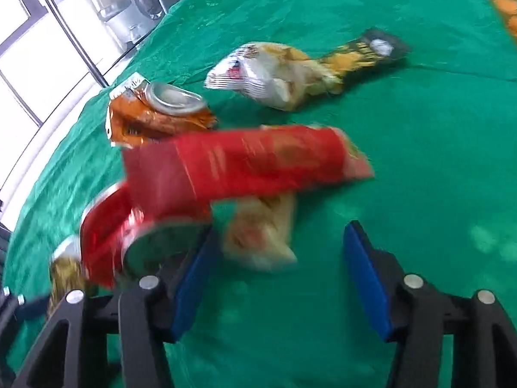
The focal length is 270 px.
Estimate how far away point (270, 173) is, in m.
0.12
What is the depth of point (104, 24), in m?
2.17
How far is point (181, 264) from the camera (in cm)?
8.6
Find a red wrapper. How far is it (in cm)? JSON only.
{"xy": [174, 174], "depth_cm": 9.8}
